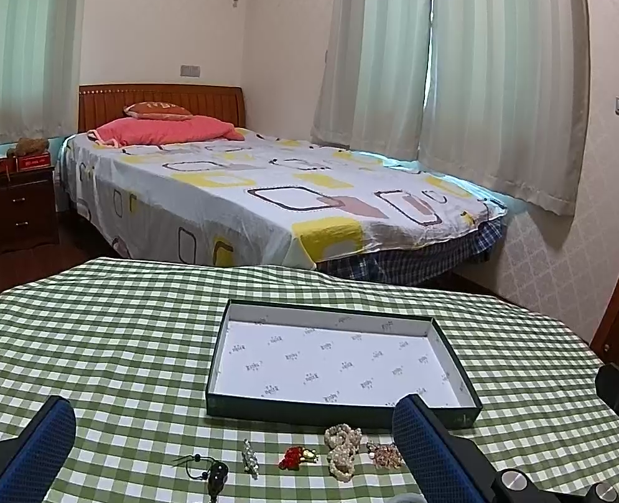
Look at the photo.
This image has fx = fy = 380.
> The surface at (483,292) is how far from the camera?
1958 mm
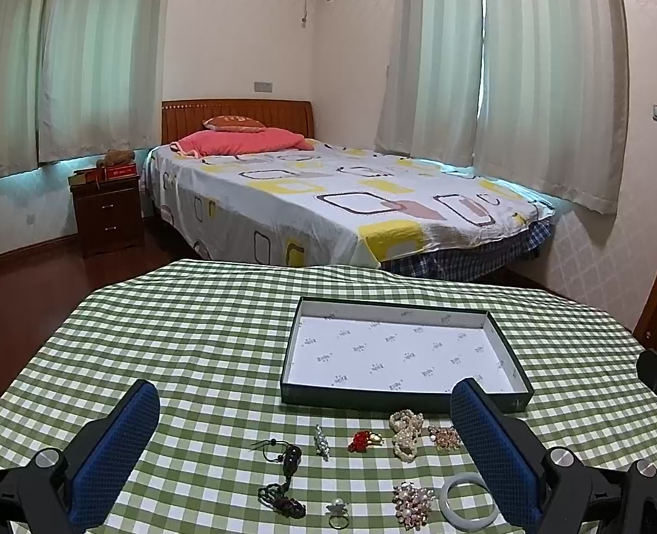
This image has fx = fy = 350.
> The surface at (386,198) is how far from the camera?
1146 mm
